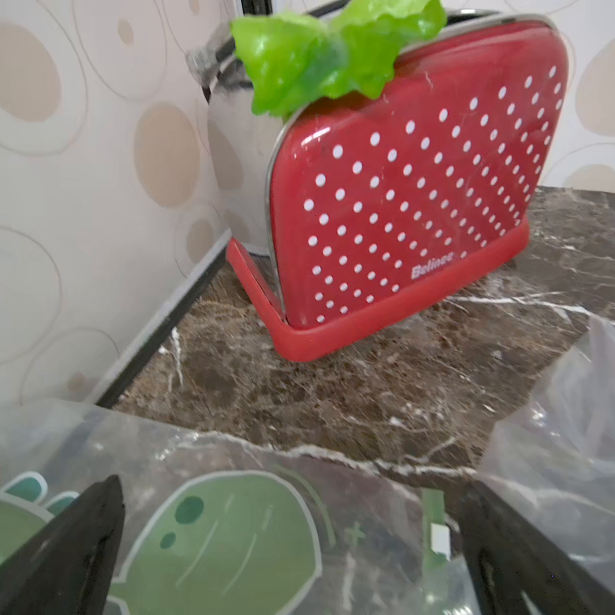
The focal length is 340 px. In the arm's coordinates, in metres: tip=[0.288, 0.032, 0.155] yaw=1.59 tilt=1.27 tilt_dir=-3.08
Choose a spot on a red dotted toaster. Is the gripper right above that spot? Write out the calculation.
Red dotted toaster: pixel (380, 195)
Spot straight below the gripper: (316, 595)
Gap right in the picture ≈ 0.060 m
Gap up in the picture ≈ 0.173 m
Picture right, in the arm's axes = (cos(yaw), sin(yaw)) = (cos(1.59), sin(1.59)) = (-0.019, 1.000)
Picture up, in the arm's axes = (-sin(yaw), cos(yaw)) = (-1.000, -0.019)
Move = gap right · picture right + gap up · picture up = 0.060 · (-0.019, 1.000) + 0.173 · (-1.000, -0.019) = (-0.174, 0.057) m
Target = tip + move = (0.288, 0.032) + (-0.174, 0.057) = (0.114, 0.089) m
Distance to move = √((-0.174)² + 0.057²) = 0.183 m
Lined up (within 0.02 m)? 0.183 ≥ 0.02, so no
